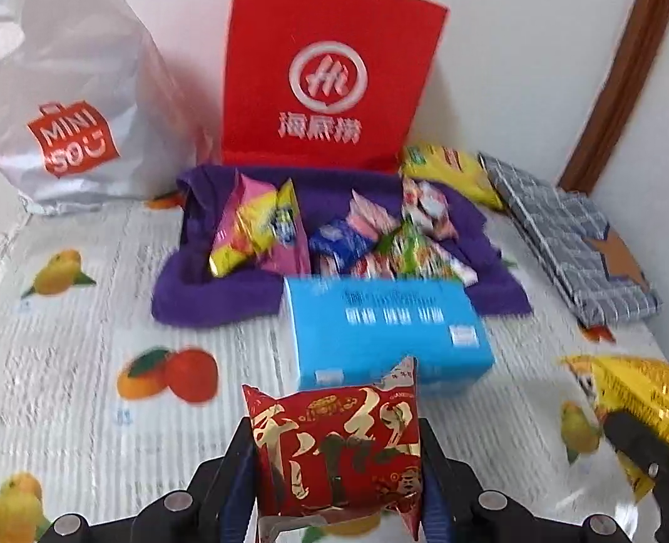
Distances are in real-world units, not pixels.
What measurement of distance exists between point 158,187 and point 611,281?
24.95 inches

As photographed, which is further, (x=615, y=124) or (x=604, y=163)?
(x=604, y=163)

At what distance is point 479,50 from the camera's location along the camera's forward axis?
512mm

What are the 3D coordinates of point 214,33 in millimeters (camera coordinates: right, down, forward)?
(-153, -322, 422)

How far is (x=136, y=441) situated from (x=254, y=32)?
1.283ft

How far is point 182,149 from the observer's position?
1.355ft

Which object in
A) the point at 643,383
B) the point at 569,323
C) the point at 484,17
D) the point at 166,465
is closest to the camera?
the point at 643,383

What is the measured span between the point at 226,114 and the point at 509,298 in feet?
1.220

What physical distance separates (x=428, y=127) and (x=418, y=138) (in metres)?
0.026

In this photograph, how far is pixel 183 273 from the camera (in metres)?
0.304

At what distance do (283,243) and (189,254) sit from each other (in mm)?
84

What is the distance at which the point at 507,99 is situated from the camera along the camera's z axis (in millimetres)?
581

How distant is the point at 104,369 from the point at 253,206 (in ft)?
0.620

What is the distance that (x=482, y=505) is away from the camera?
0.065 m

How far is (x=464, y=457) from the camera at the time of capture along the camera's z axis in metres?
0.265

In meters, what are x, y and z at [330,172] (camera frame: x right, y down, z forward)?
(-0.005, -0.125, 0.472)

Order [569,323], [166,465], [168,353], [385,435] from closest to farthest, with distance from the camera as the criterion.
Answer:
[385,435], [166,465], [168,353], [569,323]

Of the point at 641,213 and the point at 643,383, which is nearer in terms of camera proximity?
the point at 643,383

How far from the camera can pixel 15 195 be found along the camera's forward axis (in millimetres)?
398

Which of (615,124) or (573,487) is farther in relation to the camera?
(615,124)

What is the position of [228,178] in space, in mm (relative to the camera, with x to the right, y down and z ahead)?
(-126, -115, 444)

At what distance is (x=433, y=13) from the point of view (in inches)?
13.51

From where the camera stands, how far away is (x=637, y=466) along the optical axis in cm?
11.6
